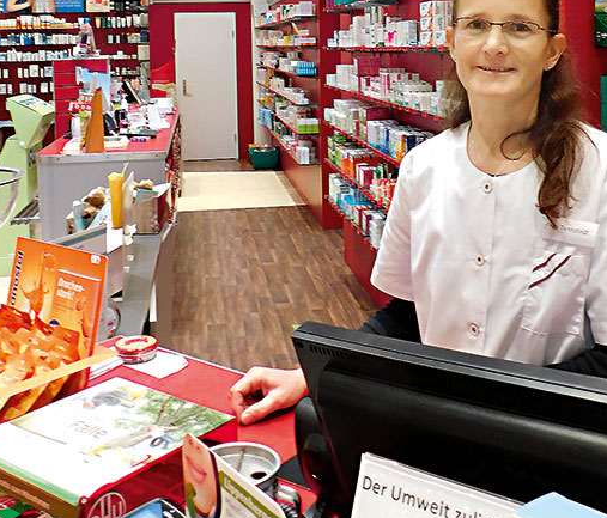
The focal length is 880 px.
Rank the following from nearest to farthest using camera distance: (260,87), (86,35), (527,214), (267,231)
(527,214), (267,231), (86,35), (260,87)

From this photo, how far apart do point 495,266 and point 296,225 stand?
804 cm

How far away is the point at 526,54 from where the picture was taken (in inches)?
67.4

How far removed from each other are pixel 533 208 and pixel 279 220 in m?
8.45

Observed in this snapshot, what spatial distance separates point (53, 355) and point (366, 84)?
5.02 metres

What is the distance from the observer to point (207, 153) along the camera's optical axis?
54.0 feet

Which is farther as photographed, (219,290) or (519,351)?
(219,290)

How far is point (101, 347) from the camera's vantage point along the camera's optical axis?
85.1 inches

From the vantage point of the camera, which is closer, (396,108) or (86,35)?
(396,108)

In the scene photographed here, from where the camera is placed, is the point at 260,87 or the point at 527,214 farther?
the point at 260,87

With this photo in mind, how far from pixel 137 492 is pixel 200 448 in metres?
0.33

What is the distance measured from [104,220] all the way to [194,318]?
304cm

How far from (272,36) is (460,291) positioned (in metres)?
12.6

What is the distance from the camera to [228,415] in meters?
1.58

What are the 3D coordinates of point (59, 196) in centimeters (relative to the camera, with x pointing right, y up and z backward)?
(-159, 40, -588)

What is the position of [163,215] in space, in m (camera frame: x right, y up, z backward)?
(-0.59, 0.18, -3.80)

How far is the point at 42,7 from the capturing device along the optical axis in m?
17.0

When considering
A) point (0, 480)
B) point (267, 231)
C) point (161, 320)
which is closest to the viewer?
point (0, 480)

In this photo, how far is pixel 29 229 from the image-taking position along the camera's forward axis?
23.0ft

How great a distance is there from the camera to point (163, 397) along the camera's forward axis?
1.67 m

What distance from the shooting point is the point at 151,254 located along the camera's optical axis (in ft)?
11.0

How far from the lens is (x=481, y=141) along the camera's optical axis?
187cm

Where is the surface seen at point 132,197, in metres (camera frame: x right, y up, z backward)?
(-0.64, 0.23, -3.37)
